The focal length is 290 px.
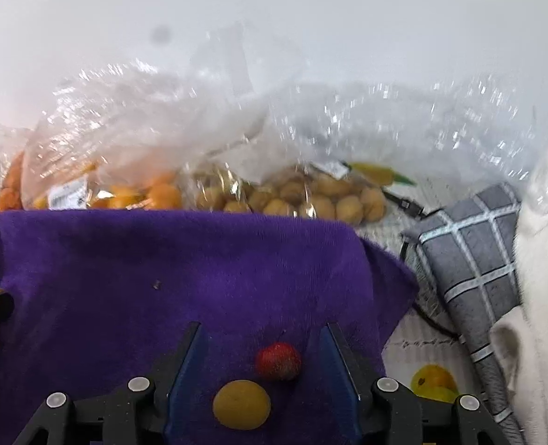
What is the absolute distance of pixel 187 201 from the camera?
0.223 m

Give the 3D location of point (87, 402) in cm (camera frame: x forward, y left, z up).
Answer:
(5.9, 5.5, -5.2)

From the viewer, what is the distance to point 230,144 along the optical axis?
0.670 feet

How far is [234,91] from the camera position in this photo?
0.641ft

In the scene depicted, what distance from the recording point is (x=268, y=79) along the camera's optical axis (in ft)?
0.609

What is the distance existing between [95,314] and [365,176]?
22.8cm

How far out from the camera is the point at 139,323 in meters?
0.158

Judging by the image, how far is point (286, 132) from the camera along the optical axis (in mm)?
166

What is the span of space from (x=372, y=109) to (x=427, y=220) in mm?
91

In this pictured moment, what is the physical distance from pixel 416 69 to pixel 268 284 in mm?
201

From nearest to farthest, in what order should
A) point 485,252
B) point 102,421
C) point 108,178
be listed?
point 102,421
point 485,252
point 108,178

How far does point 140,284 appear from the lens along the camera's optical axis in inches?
6.97

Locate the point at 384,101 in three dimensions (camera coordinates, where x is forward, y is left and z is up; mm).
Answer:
(150, -64, 72)

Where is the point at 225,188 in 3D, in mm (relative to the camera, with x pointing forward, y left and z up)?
(215, 37, 26)

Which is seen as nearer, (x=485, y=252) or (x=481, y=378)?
(x=481, y=378)

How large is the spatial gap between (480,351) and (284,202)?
0.168 m

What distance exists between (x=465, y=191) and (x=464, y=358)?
0.457 ft

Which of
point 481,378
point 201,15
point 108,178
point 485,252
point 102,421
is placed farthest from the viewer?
point 108,178

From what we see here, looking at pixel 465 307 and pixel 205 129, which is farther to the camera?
pixel 205 129

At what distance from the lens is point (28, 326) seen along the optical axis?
0.469 ft

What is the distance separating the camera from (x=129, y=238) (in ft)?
0.606

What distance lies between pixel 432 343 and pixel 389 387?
121 millimetres
